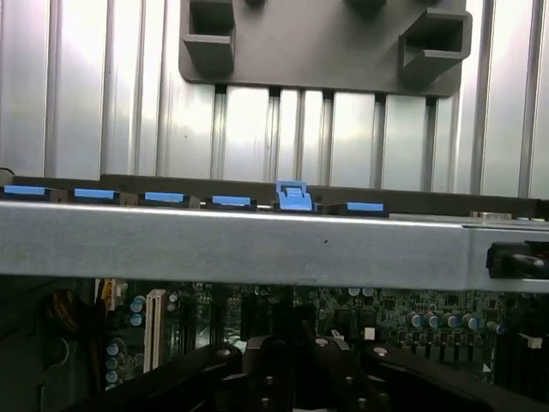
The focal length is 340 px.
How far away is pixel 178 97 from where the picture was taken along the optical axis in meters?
0.246

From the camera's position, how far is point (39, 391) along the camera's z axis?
0.561ft

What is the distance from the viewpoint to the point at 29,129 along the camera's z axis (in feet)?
0.778

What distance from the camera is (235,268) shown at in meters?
0.080

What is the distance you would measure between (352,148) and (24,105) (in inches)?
9.37

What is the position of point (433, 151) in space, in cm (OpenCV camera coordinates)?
(12.2, -4.5, 25.6)

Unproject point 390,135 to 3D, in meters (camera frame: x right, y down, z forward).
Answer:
(0.089, -0.057, 0.255)

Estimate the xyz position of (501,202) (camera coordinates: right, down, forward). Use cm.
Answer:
(16.6, -0.5, 24.3)

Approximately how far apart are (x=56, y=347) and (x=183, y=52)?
0.669 feet

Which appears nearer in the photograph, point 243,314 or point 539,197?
point 243,314

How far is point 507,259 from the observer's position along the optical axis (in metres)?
0.085

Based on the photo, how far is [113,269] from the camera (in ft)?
0.258

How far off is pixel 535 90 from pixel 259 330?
0.913 feet

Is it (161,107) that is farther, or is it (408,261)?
(161,107)

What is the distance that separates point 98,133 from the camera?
241 millimetres

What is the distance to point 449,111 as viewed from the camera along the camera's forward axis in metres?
0.257

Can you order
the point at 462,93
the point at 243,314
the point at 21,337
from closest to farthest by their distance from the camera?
1. the point at 21,337
2. the point at 243,314
3. the point at 462,93

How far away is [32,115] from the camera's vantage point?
0.237 metres

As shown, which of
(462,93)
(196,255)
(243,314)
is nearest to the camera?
(196,255)

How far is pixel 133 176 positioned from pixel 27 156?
0.077m

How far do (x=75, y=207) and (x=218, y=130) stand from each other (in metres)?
0.182

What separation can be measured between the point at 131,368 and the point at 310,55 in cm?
25.4

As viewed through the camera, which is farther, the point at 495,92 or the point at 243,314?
the point at 495,92
